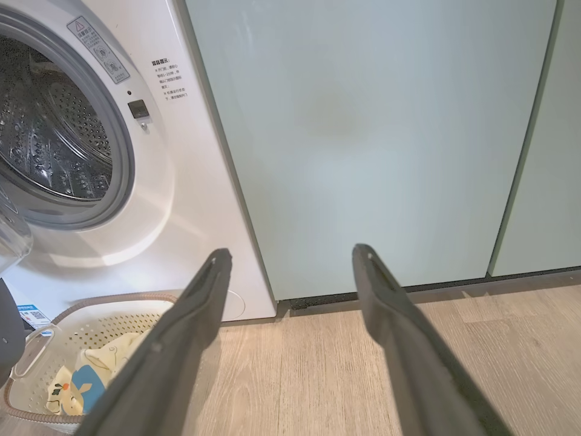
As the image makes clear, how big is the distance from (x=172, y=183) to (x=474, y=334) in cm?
62.1

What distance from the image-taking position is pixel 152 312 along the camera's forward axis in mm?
601

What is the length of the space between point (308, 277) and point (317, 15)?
0.416 meters

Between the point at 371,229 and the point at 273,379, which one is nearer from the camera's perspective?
the point at 371,229

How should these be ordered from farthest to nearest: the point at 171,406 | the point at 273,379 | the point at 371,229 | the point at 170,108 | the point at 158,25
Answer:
1. the point at 273,379
2. the point at 371,229
3. the point at 170,108
4. the point at 158,25
5. the point at 171,406

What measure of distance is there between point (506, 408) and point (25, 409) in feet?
2.569

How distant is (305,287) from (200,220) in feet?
0.796

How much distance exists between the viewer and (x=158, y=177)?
0.459 metres

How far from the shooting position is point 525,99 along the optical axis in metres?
0.381

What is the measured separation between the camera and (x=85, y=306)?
0.600m

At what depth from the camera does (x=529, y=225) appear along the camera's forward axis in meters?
0.501

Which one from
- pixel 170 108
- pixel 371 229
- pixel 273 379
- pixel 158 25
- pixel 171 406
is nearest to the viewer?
pixel 171 406

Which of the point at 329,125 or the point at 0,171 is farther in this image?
the point at 0,171

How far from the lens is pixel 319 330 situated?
2.073 feet

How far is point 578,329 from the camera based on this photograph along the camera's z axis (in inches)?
21.20

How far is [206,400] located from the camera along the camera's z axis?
54.2 cm

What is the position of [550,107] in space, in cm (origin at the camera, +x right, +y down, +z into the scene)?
(35.4, -15.1, 38.7)

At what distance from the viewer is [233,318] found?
64.4 cm

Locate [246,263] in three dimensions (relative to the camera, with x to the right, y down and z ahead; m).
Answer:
(-0.082, 0.083, 0.544)

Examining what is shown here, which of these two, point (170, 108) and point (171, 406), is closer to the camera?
point (171, 406)

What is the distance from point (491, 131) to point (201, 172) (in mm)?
418

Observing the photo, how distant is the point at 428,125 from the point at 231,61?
269mm

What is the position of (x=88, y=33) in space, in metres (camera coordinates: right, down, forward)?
(-0.244, -0.222, 0.345)
